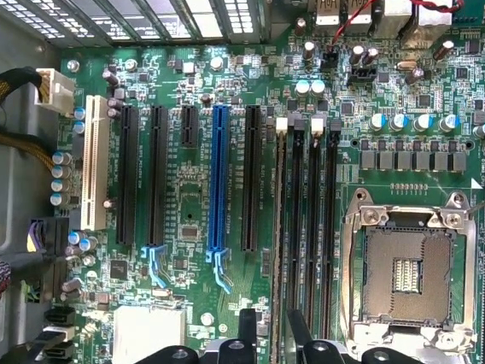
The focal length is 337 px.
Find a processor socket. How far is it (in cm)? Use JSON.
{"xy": [406, 265], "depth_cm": 20.2}
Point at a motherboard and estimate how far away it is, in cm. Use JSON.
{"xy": [194, 86], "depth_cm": 22.0}
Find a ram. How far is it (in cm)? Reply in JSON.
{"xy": [277, 239], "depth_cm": 20.8}
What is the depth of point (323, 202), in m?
0.21
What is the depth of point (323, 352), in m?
0.10
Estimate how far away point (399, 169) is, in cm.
19.9
